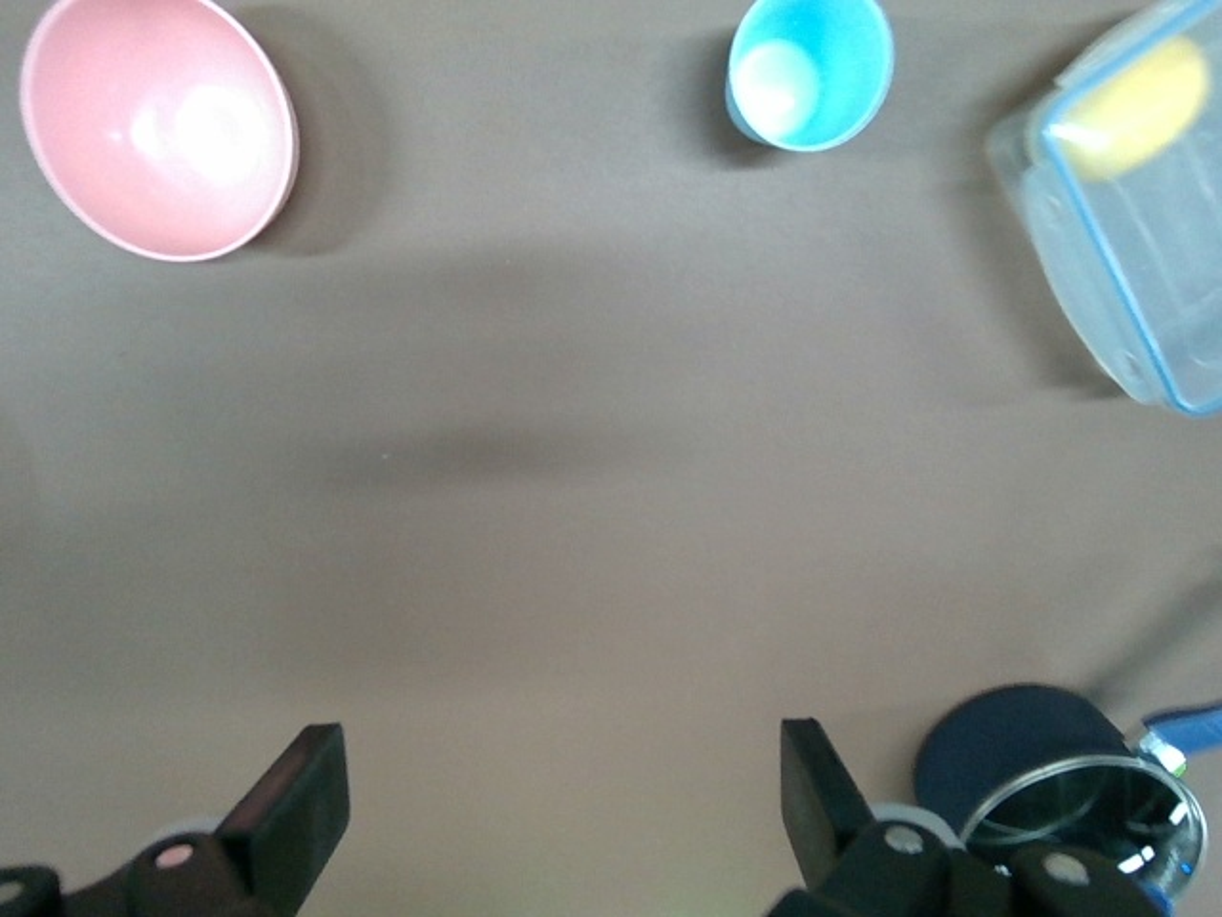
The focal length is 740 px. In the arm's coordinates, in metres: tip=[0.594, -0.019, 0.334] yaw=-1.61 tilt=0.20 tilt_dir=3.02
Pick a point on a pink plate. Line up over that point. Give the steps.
Pink plate: at (155, 104)
Spot straight below the gripper: (601, 394)
Error right in the picture ≈ -0.250 m
Error up in the picture ≈ 0.176 m
Picture right, in the arm's axes = (cos(yaw), sin(yaw)) = (cos(-1.61), sin(-1.61)) = (-0.039, -0.999)
Picture up, in the arm's axes = (-sin(yaw), cos(yaw)) = (0.999, -0.039)
Move = error right * picture right + error up * picture up = -0.250 * (-0.039, -0.999) + 0.176 * (0.999, -0.039) = (0.186, 0.243) m
Goal = tip + move = (0.594, -0.019) + (0.186, 0.243) = (0.780, 0.224) m
Distance to move = sqrt(0.186^2 + 0.243^2) = 0.306 m
Lined up to begin with (within 0.02 m)? 0.306 >= 0.02, so no
